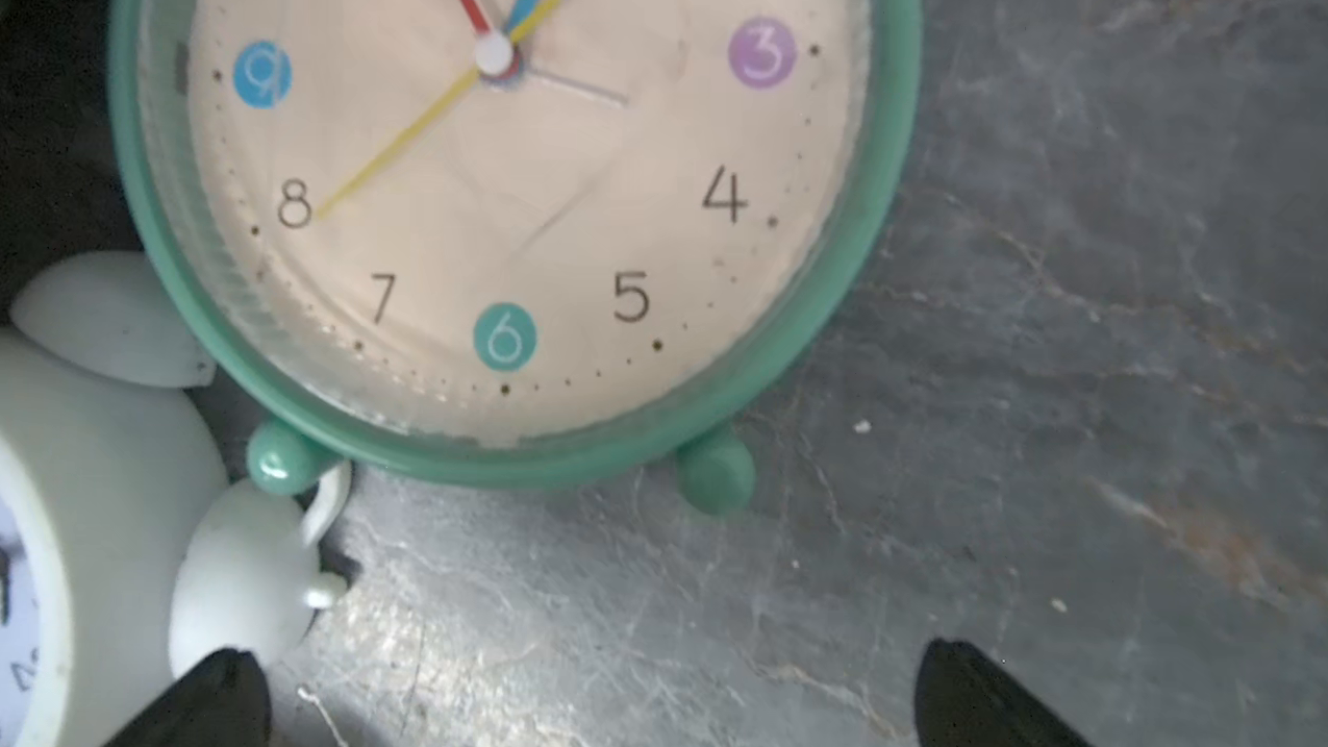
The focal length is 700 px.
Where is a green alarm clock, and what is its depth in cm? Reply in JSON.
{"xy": [517, 8], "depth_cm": 11.2}
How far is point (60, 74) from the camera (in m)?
0.152
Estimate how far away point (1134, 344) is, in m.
0.130
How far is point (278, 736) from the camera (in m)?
0.146
